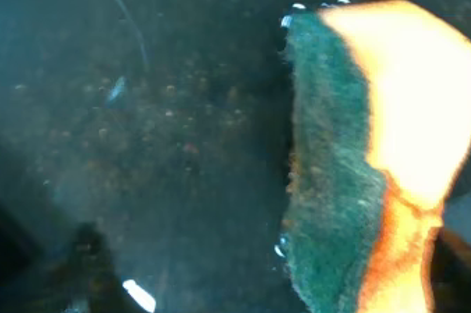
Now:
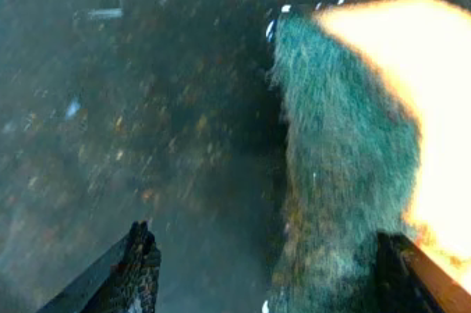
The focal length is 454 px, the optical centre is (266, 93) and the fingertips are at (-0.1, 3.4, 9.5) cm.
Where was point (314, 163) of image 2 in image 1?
[310, 121]
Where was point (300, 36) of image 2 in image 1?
[305, 27]
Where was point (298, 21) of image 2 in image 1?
[305, 16]
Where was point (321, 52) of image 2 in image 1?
[324, 39]
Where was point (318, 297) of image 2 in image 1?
[308, 230]
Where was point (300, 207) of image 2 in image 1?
[299, 157]
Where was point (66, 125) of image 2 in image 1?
[130, 89]
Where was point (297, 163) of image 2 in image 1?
[299, 122]
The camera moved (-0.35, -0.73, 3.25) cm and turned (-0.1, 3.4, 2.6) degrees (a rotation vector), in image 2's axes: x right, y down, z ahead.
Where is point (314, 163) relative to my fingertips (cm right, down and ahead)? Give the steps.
Same point in image 1: (310, 121)
Lens distortion: small
With the camera's turn undone = (310, 121) rotated by (0.1, -3.4, -2.6) degrees = (284, 119)
Disparity in y = 119 − 163 = -44 px
Pixels from centre = 119 − 93 = 26 px
Depth = (focal length × move down − pixels from centre × move ahead) ÷ disparity = (454 × (-0.73) − 26 × 3.25) ÷ (-44) = (-331.42 − 84.5) ÷ (-44) = -415.92 ÷ (-44) = 9.5 cm
Right of the camera = (x − centre x) × depth ÷ focal length = (314 − 266) × 9.5 ÷ 454 = 1.0 cm
Down from the camera = (y − centre y) × depth ÷ focal length = (163 − 93) × 9.5 ÷ 454 = 1.5 cm
Offset = (right, down, depth) − fingertips = (1.0, 1.5, 9.5) − (-0.1, 3.4, 9.5) = (1.1, -1.9, 0.0) cm
Between the fingers? maybe
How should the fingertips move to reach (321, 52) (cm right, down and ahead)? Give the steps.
Same point in image 1: (324, 39)
Lens distortion: small
With the camera's turn undone = (324, 39) rotated by (0.1, -3.4, -2.6) degrees = (294, 37)
Disparity in x = 294 − 321 = -27 px
Pixels from centre = 294 − 266 = 28 px
Depth = (focal length × move right − pixels from centre × move ahead) ÷ disparity = (454 × (-0.35) − 28 × 3.25) ÷ (-27) = (-158.9 − 91) ÷ (-27) = -249.9 ÷ (-27) = 9.3 cm
Right of the camera = (x − centre x) × depth ÷ focal length = (321 − 266) × 9.3 ÷ 454 = 1.1 cm
Down from the camera = (y − centre y) × depth ÷ focal length = (52 − 93) × 9.3 ÷ 454 = -0.8 cm
Offset = (right, down, depth) − fingertips = (1.1, -0.8, 9.3) − (-0.1, 3.4, 9.5) = (1.2, -4.2, -0.2) cm
Between the fingers? no
